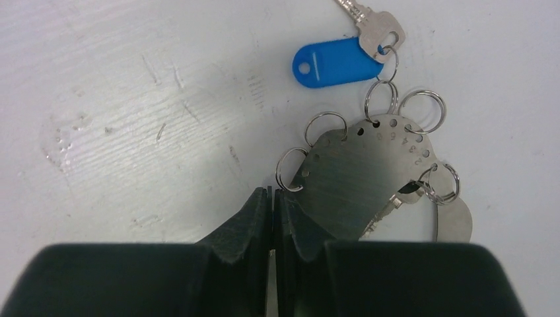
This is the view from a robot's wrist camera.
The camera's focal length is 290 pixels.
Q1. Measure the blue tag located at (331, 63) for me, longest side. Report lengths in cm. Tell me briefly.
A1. 4.1cm.

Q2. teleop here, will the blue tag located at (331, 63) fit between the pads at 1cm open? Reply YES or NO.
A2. NO

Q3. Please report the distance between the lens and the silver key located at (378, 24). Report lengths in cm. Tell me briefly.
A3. About 14.7cm from the camera.

